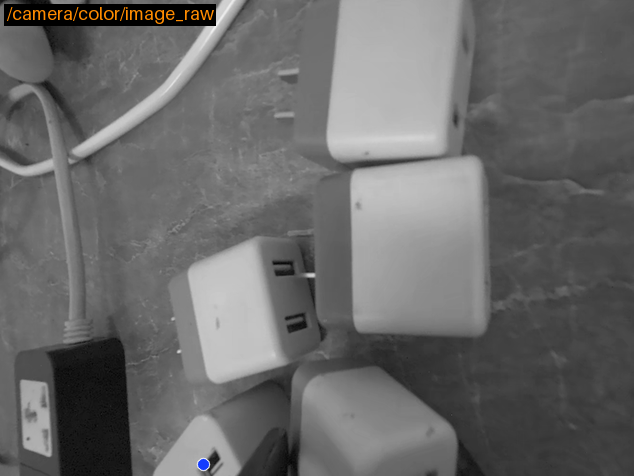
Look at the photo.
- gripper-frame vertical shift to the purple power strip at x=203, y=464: 1.8 centimetres down.
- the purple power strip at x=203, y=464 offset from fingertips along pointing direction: 0.7 centimetres.
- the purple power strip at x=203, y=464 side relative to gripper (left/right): Left.
